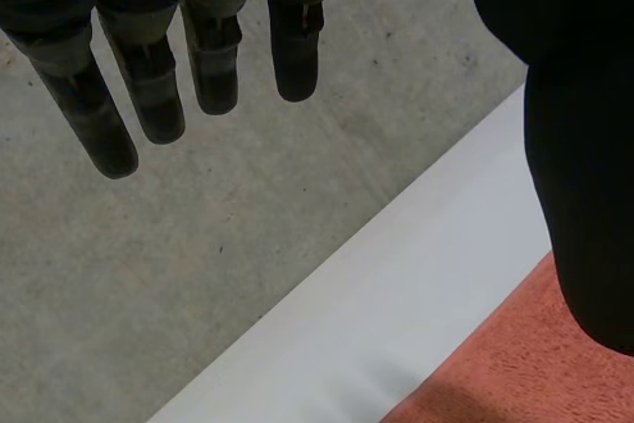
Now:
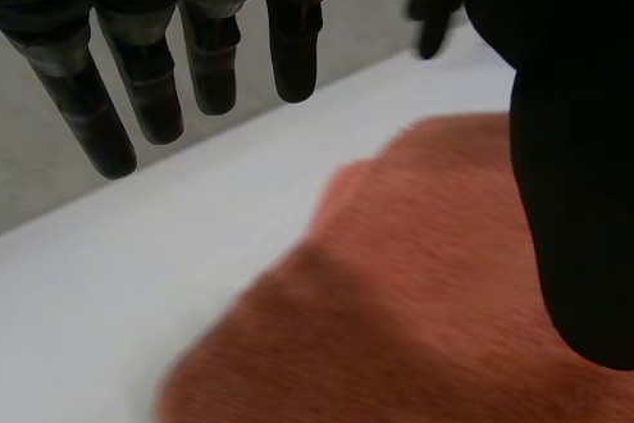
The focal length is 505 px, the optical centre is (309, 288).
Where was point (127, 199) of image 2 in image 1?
[378, 250]
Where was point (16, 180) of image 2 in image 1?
[259, 266]
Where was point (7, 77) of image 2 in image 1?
[236, 174]
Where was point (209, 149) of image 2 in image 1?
[432, 181]
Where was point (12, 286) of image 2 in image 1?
[317, 358]
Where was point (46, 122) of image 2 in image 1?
[274, 205]
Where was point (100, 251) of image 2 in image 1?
[397, 300]
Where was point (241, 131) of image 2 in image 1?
[456, 154]
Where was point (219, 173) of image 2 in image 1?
[476, 192]
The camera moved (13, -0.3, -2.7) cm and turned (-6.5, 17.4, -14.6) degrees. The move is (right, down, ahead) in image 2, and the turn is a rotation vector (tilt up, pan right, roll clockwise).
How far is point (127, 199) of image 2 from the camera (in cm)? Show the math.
Match in image 1: (378, 250)
Lens distortion: small
With the camera's turn undone = (378, 250) rotated by (6.5, -17.4, 14.6) degrees = (240, 191)
Shift in x = 240 − 127 = 113 px
Pixels from centre = 240 − 309 = -69 px
Depth = (focal length × move right − pixels from centre × move ahead) / shift = (505 × 13 − (-69) × (-2.7)) / 113 = (6565 − 186.3) / 113 = 6378.7 / 113 = 56.4 cm
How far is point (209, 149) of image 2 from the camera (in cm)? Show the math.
Match in image 1: (432, 181)
Lens distortion: small
With the camera's turn undone = (432, 181) rotated by (6.5, -17.4, 14.6) degrees = (309, 140)
Shift in x = 309 − 209 = 100 px
Pixels from centre = 309 − 309 = 0 px
Depth = (focal length × move right − pixels from centre × move ahead) / shift = (505 × 13 − 0 × (-2.7)) / 100 = (6565 − 0) / 100 = 6565 / 100 = 65.7 cm
